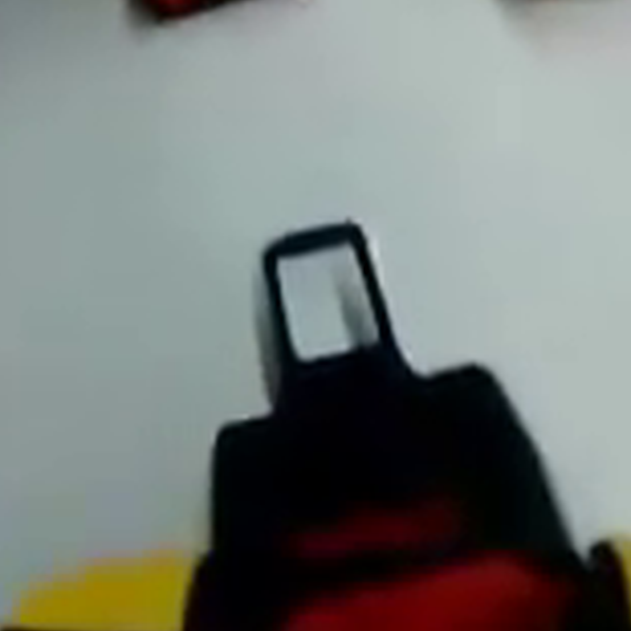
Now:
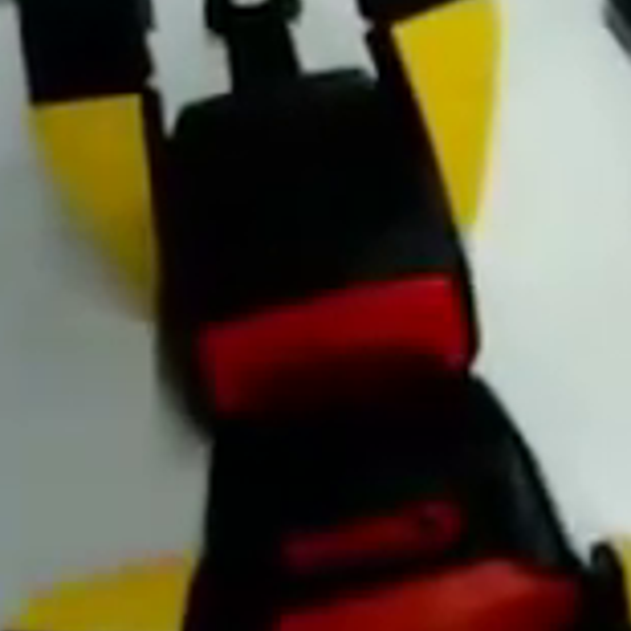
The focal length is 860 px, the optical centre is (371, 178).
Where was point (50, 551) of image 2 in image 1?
[58, 70]
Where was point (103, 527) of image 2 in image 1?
[92, 52]
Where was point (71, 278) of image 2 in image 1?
out of view
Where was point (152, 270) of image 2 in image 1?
out of view
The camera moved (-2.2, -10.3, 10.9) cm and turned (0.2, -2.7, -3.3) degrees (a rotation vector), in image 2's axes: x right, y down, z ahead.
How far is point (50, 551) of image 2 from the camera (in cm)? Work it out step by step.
In image 1: (58, 70)
Lens distortion: too large to triangulate
Depth: about 13.6 cm
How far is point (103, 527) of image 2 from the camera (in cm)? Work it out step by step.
In image 1: (92, 52)
Lens distortion: too large to triangulate
Depth: about 13.8 cm
